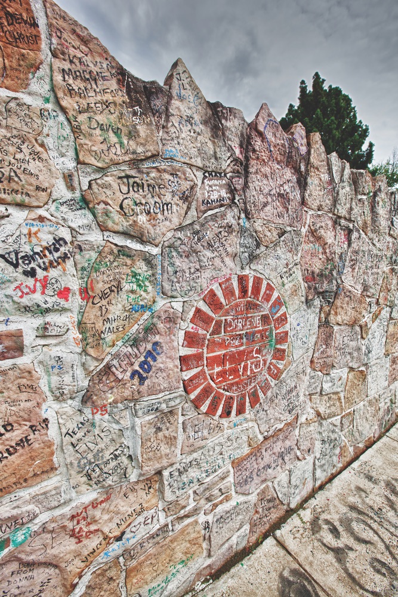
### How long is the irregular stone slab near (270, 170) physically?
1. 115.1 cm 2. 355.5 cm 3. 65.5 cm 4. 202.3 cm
3

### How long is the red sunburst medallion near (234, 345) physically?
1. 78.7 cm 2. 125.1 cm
1

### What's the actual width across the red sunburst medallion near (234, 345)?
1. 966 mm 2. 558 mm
2

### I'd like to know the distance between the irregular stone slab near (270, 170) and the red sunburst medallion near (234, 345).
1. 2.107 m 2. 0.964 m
2

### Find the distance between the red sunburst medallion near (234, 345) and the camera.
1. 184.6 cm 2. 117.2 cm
1

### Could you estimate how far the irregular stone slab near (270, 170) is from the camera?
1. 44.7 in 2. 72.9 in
2

